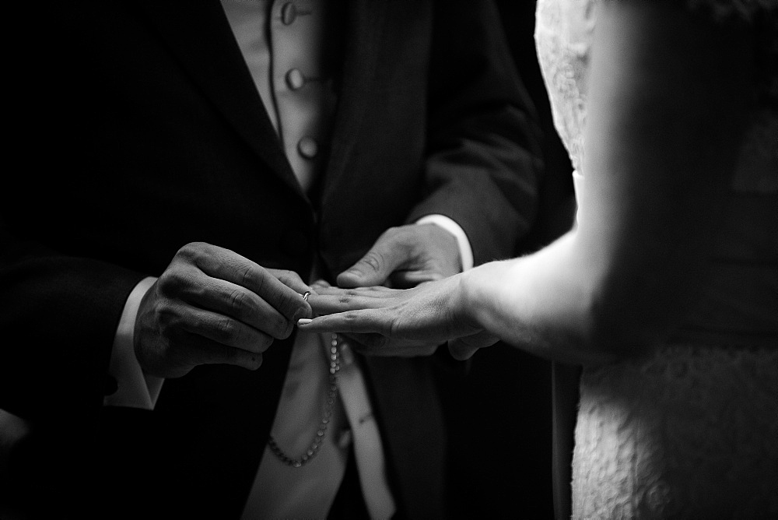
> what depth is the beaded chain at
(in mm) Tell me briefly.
Roughly 967 millimetres from the viewpoint.
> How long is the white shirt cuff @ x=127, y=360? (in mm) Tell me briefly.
Maybe 110 millimetres.
